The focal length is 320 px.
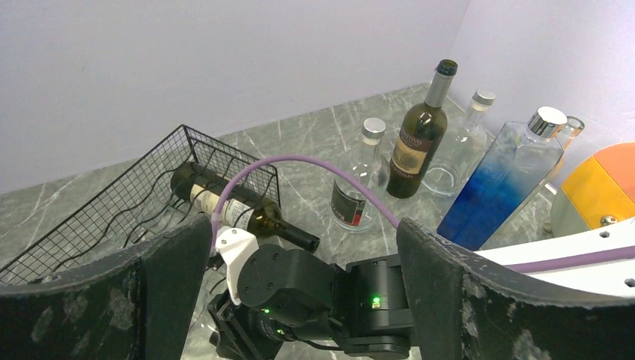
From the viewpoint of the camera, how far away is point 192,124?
0.716m

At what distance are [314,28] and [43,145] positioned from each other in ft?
1.901

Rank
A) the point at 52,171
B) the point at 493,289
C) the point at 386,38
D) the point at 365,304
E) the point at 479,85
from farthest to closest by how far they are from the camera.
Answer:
the point at 479,85, the point at 386,38, the point at 52,171, the point at 365,304, the point at 493,289

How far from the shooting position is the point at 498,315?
68 millimetres

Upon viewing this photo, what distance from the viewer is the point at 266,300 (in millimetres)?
255

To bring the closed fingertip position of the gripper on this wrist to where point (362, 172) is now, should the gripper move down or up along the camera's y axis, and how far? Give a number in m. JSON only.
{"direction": "up", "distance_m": 0.032}

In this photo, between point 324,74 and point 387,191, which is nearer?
point 387,191

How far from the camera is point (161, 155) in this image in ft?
2.347

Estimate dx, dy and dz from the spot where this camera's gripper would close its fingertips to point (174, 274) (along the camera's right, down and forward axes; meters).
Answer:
(-0.041, 0.013, -0.042)

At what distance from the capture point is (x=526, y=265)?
0.766 ft

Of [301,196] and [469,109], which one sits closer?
[469,109]

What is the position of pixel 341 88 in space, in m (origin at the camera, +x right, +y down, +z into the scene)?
(0.065, -0.240, 0.835)

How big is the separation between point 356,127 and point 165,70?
0.445 metres

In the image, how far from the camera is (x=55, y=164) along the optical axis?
64.2 cm

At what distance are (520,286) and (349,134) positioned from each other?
2.427 feet

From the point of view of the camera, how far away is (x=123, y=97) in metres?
0.610

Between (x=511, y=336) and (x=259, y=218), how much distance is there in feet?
1.660

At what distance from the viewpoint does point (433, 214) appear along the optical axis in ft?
2.166

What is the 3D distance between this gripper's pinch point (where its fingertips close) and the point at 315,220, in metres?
0.489

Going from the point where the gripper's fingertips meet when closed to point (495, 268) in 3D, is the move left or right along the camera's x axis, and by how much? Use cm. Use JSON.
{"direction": "right", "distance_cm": 5.5}

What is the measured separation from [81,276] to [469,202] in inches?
20.74

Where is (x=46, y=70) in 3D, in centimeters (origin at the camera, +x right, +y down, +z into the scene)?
(-44.6, -18.4, 52.8)

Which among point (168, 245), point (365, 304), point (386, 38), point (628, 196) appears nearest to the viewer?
point (168, 245)

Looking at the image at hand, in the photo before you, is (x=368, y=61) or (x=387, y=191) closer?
(x=387, y=191)

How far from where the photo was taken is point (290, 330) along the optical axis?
12.86 inches

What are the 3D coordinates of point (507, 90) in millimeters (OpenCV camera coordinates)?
(477, -229, 802)

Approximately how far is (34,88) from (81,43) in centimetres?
11.4
